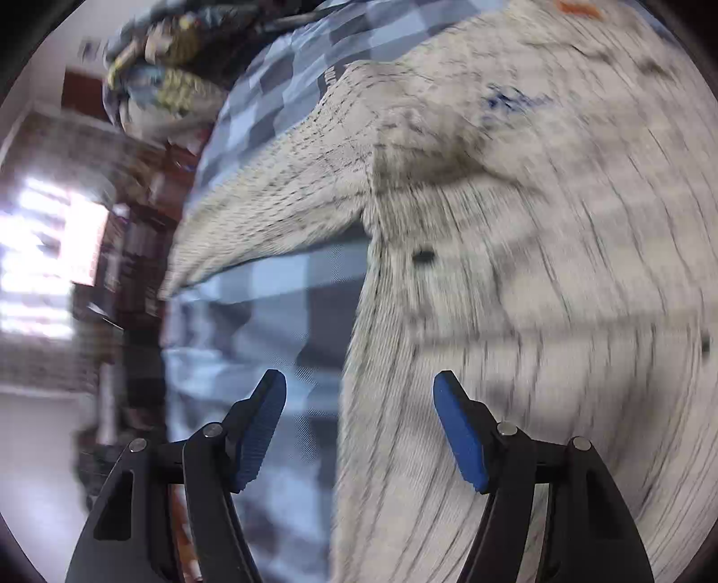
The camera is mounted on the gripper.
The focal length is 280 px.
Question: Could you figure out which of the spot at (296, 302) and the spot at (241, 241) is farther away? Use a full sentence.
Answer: Of the spot at (296, 302) and the spot at (241, 241), the camera is farther from the spot at (241, 241).

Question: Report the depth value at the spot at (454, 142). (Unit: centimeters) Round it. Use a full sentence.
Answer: From the viewpoint of this photo, the spot at (454, 142) is 15 cm away.

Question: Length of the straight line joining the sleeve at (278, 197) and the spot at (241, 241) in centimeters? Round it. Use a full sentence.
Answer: From the sleeve at (278, 197) to the spot at (241, 241) it is 6 cm.

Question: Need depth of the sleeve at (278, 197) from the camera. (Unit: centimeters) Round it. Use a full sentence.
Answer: The depth of the sleeve at (278, 197) is 24 cm.

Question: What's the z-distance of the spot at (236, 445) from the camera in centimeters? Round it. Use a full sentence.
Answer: From the lens, the spot at (236, 445) is about 7 cm away.

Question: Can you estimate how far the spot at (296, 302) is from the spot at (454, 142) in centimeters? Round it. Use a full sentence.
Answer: The direct distance between the spot at (454, 142) and the spot at (296, 302) works out to 17 cm.

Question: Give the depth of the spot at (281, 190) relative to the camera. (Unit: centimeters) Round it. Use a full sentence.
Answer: From the viewpoint of this photo, the spot at (281, 190) is 24 cm away.

